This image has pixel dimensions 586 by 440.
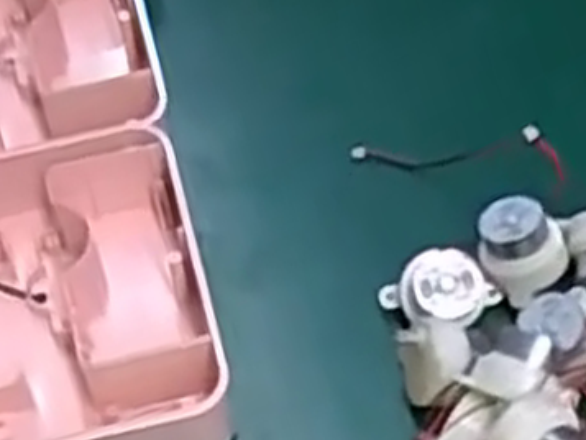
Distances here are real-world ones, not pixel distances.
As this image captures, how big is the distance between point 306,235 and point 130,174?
7.6cm

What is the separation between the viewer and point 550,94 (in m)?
0.562

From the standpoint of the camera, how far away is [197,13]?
0.572 m

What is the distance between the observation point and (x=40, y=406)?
44.9 cm

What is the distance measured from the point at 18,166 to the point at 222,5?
143mm

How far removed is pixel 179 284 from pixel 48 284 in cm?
5.1

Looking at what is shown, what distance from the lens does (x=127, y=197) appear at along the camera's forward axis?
0.486 m

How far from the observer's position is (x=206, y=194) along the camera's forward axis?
50.7 centimetres

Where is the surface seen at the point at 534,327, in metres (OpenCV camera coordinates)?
(0.083, 0.037, 0.425)

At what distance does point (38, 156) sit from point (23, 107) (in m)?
0.061

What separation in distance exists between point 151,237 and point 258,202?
4.7 cm

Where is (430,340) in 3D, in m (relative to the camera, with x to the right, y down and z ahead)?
(0.048, 0.042, 0.433)

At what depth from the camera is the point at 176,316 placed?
48.2 cm

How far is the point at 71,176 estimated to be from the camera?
469mm

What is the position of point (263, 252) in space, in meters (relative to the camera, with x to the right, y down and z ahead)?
(-0.012, 0.013, 0.497)

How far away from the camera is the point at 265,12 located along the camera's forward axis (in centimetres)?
57.1

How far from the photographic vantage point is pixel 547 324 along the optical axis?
0.429 meters
